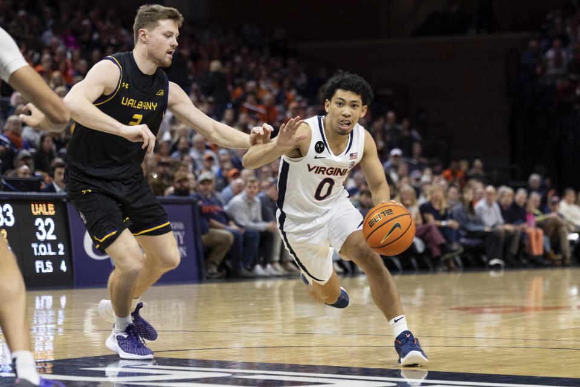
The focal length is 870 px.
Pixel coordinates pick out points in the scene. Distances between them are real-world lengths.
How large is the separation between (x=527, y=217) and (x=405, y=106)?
377 inches

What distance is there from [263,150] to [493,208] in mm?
12936

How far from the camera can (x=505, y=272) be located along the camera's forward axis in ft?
51.3

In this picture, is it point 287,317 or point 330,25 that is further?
point 330,25

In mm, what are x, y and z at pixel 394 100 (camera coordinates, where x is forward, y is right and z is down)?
(26828, 3214, -2862)

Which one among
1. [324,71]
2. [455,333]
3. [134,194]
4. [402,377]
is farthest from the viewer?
[324,71]

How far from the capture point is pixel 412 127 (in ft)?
84.4

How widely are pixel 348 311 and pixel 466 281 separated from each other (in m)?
5.08

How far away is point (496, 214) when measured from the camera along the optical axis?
17.6m

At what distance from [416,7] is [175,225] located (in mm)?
18219

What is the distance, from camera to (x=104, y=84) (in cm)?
523

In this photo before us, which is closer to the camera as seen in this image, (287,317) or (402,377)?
(402,377)

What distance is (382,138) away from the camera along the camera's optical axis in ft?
68.1

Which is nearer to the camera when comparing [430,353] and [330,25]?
[430,353]

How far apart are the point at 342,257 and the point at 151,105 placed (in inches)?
65.5

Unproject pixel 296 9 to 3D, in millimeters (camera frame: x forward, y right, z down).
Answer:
(29031, 231, -6085)

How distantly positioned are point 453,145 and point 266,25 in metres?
7.24

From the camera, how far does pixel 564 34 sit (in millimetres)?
24359

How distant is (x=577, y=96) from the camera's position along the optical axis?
22578 mm

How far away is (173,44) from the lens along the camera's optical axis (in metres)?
5.36

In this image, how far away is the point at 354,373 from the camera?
15.3 ft

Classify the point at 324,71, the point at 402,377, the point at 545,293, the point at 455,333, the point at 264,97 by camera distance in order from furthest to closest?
the point at 324,71 → the point at 264,97 → the point at 545,293 → the point at 455,333 → the point at 402,377

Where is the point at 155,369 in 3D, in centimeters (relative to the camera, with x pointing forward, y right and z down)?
(477, -73, 96)
